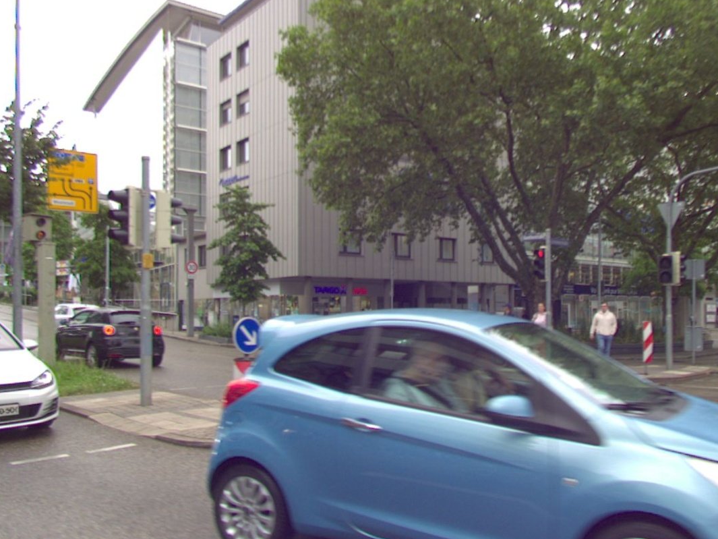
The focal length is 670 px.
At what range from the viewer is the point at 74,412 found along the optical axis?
9548mm

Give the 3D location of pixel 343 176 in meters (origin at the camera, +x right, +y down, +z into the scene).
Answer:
(-0.47, -2.99, 22.54)

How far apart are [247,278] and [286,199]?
1120 cm

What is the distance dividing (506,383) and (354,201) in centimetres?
2309

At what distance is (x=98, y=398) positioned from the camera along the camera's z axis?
10573 mm

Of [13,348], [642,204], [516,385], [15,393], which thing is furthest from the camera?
[642,204]

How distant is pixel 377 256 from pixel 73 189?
60.5ft

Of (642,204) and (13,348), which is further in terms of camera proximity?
(642,204)

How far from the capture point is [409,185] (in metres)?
30.3

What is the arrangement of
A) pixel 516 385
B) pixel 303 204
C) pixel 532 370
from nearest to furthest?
pixel 532 370 < pixel 516 385 < pixel 303 204

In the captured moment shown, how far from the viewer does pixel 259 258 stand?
30.3 metres

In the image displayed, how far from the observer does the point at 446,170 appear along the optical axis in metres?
30.4

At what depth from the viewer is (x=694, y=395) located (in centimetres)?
357

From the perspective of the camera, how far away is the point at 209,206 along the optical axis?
48.5 meters

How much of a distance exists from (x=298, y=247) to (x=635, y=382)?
35.1 m

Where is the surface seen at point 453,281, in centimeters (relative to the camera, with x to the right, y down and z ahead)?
(651, 82, 4571)

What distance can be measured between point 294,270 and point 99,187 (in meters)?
11.3

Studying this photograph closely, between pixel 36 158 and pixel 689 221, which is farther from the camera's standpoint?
pixel 689 221

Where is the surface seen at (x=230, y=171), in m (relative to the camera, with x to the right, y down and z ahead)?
(-8.51, -6.38, 46.04)

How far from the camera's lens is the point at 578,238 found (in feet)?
103

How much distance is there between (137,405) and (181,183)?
49.6m

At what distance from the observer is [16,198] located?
57.1 ft

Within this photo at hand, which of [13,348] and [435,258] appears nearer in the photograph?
[13,348]
